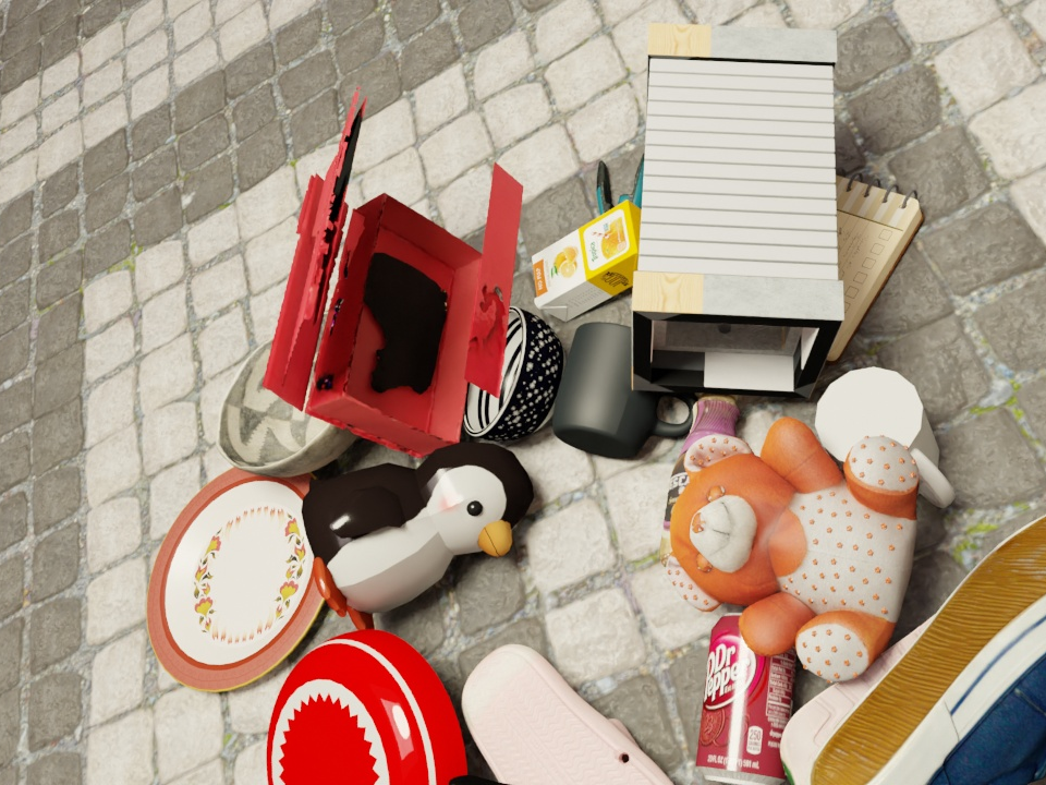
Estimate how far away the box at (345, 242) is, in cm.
83.2
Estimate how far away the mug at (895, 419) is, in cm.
73.0
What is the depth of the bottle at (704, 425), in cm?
80.1
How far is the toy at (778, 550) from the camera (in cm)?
68.4
